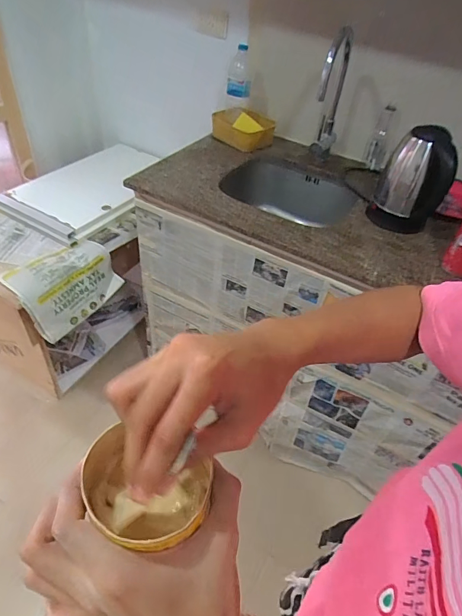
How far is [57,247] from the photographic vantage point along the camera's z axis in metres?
1.317

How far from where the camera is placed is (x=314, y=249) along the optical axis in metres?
0.980

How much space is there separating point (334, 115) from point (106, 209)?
879mm

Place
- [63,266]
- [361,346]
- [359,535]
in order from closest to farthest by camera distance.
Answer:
[361,346]
[359,535]
[63,266]

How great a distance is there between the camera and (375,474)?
1330mm

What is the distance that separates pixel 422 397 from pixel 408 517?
74.5 centimetres

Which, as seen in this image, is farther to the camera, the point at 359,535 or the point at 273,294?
the point at 273,294

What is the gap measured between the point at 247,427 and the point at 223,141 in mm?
1359

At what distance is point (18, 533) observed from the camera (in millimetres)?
1277

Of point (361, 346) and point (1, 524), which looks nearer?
point (361, 346)

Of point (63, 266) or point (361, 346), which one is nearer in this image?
point (361, 346)

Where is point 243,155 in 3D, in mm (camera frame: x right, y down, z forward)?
(42, -532, 1390)

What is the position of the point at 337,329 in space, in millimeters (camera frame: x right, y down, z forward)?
(90, 18, 334)

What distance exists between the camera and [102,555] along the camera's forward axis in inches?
9.04

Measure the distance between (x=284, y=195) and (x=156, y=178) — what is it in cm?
49.6

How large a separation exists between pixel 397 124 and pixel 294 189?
0.398m

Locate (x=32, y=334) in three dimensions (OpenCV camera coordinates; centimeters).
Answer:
(-66.0, 8.8, 132.4)

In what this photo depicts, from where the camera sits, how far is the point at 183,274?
4.176 feet

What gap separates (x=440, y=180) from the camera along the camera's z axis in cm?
98.9

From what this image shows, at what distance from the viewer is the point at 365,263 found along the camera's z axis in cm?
96.9

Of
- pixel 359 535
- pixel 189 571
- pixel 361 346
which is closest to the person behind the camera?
pixel 189 571

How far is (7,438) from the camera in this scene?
58.62 inches

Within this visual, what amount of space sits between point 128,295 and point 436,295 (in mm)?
1837
